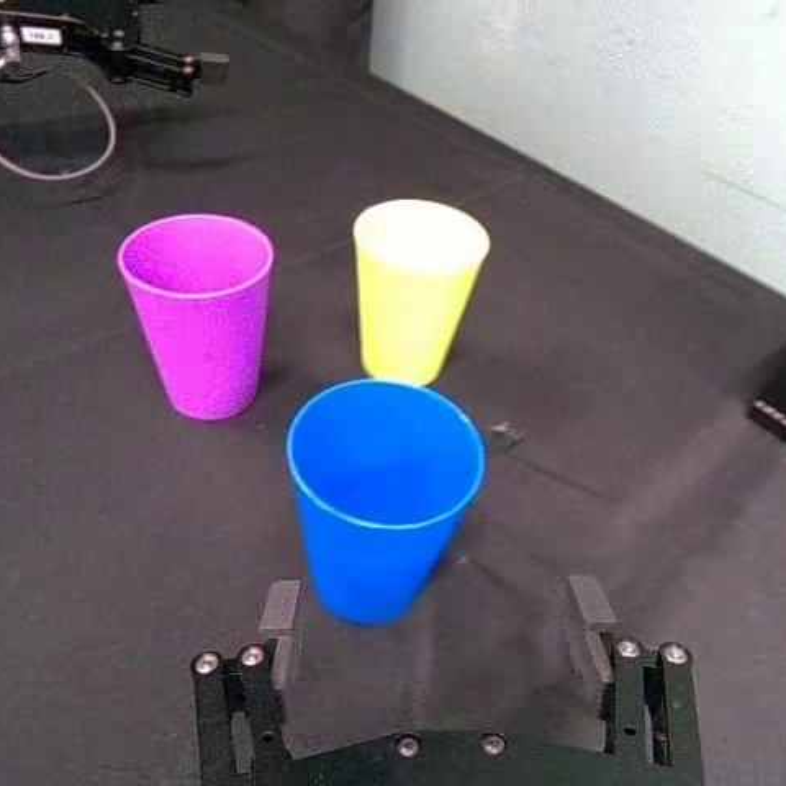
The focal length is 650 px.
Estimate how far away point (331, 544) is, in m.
0.204
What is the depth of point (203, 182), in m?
0.484
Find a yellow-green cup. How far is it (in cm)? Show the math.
Pixel: (421, 249)
Endpoints: (359, 292), (470, 292)
Size in the image = 470 - 359 = 111 px
True size ≈ 5.4 cm
Depth = focal length × true size / size in the image = 650 × 5.4 / 111 = 31.6 cm
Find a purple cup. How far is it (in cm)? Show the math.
Pixel: (195, 271)
Endpoints: (180, 215), (250, 402)
Size in the image = √((250 - 180)² + (402 - 215)²) = 200 px
True size ≈ 9.2 cm
Depth = focal length × true size / size in the image = 650 × 9.2 / 200 = 29.9 cm
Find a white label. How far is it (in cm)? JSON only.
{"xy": [43, 36], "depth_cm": 39.0}
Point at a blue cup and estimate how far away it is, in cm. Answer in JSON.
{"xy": [383, 454], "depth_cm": 25.4}
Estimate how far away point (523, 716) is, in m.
0.233
